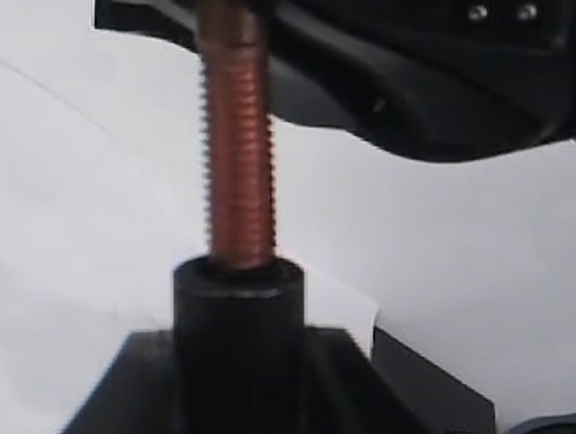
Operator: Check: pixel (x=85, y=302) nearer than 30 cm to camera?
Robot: Nope
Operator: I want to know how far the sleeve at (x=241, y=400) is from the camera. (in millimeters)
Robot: 105
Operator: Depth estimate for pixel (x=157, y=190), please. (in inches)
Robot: 27.7
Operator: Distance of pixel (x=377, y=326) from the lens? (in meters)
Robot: 0.790
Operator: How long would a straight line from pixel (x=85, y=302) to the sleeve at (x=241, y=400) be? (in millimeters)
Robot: 460
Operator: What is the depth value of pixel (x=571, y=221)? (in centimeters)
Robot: 70.9
